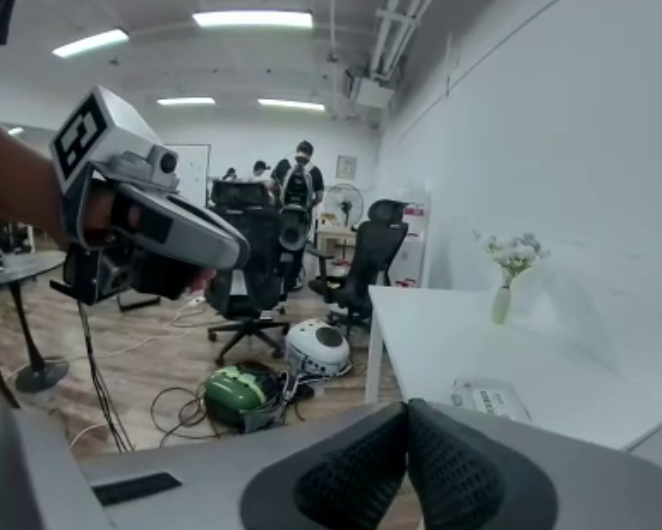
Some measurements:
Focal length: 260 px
So how far away from us is the surface at (511, 289) in this picture? Round it. Don't use digits.
One hundred three centimetres
Out of the surface at (604, 107) and the surface at (628, 119), which one is the farther away?
The surface at (604, 107)
Could you figure out which of the surface at (347, 385) and the surface at (175, 410) is farther away?
The surface at (347, 385)
